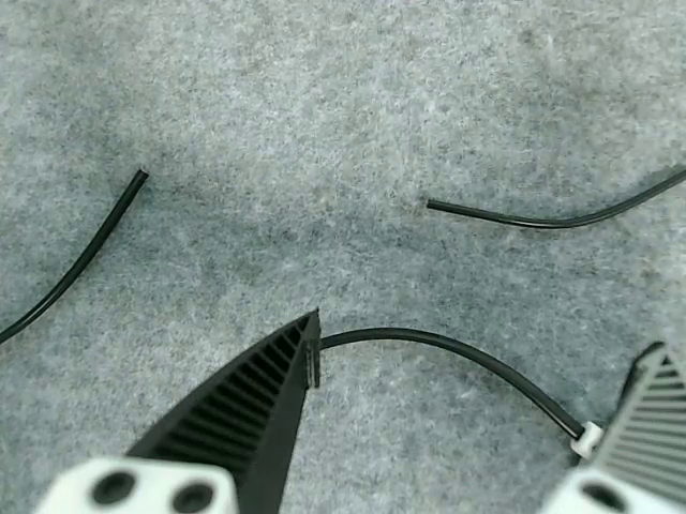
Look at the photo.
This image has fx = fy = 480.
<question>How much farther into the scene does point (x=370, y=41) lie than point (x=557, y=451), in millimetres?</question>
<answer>about 27 mm</answer>
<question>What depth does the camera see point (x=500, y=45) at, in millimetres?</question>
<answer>about 195 mm</answer>
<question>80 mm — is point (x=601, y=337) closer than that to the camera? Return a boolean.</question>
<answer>false</answer>
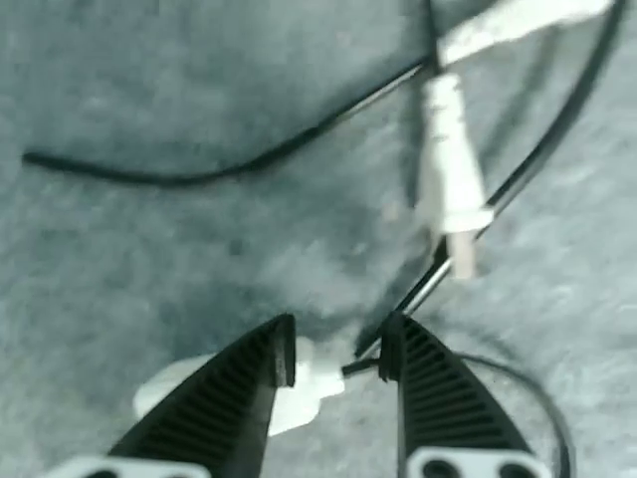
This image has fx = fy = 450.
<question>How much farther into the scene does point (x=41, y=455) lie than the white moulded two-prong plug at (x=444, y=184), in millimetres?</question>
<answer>about 40 mm</answer>
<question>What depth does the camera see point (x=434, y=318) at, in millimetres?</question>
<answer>about 141 mm</answer>
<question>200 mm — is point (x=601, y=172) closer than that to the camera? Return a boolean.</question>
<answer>true</answer>
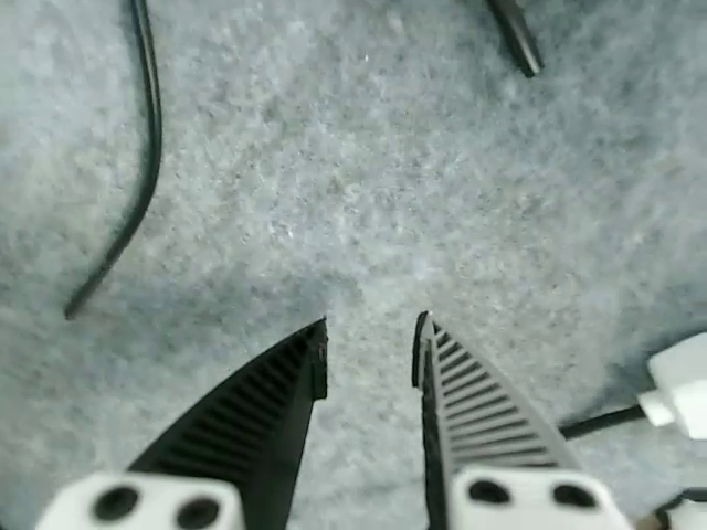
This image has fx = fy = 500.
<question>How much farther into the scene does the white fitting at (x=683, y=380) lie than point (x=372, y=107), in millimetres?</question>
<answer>about 35 mm</answer>
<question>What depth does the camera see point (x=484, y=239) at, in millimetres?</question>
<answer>about 146 mm</answer>
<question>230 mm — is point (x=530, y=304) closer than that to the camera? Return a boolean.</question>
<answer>true</answer>
